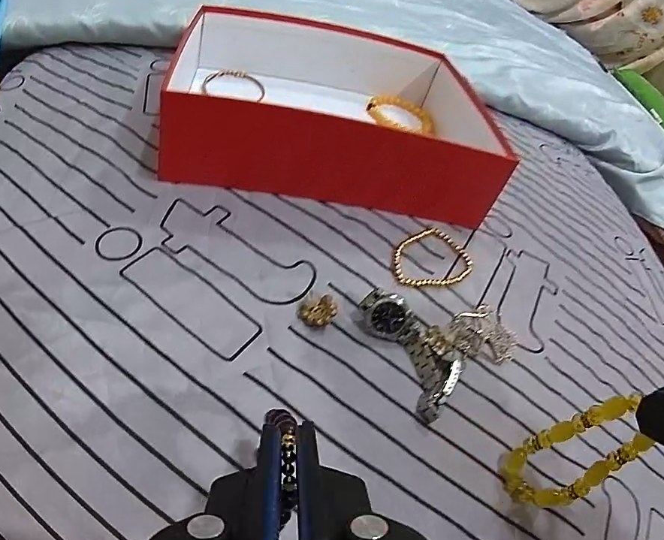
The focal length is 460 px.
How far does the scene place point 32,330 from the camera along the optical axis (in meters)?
0.185

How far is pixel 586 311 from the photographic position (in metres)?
0.315

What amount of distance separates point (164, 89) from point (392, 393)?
0.204 meters

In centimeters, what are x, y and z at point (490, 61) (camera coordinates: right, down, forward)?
(21.7, -28.3, 55.3)

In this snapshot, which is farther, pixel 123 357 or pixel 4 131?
pixel 4 131

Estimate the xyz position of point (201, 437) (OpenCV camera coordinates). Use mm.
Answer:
(-55, 71, 182)

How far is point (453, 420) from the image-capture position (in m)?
0.225

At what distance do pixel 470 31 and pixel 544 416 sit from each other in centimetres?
62.6

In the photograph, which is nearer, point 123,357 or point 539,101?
point 123,357

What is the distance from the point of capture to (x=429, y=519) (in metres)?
0.186

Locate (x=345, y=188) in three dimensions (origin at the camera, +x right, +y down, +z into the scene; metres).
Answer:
(0.009, -0.052, 0.295)

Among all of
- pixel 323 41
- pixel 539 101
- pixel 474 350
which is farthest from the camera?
pixel 539 101

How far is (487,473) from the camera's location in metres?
0.209

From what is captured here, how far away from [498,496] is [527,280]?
0.539ft

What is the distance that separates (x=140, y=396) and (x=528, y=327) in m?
0.237

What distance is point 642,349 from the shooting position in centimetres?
31.1

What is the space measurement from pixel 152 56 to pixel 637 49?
4.420ft

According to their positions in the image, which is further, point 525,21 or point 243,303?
point 525,21

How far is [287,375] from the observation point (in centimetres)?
21.4

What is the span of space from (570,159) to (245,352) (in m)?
0.469

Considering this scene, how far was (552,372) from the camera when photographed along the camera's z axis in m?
0.266

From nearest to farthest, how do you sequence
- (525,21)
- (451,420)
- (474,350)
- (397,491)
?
(397,491) → (451,420) → (474,350) → (525,21)

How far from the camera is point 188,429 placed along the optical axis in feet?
0.600
